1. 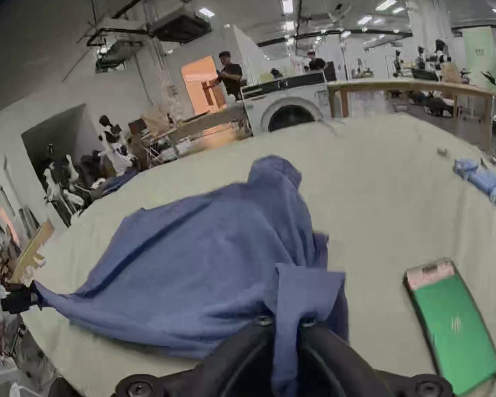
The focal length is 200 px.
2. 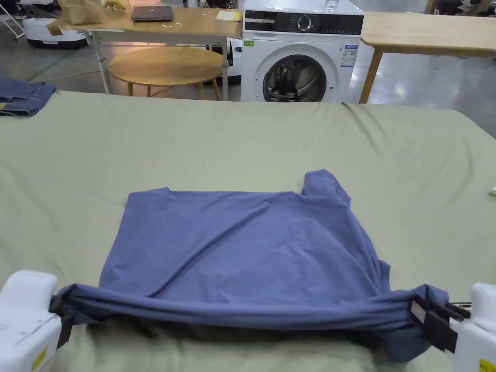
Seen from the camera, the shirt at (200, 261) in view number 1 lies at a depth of 32.3 cm.
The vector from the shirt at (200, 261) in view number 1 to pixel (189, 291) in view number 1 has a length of 6.0 cm.
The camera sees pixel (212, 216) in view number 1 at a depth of 42.5 cm.
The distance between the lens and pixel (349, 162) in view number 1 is 46.7 cm.
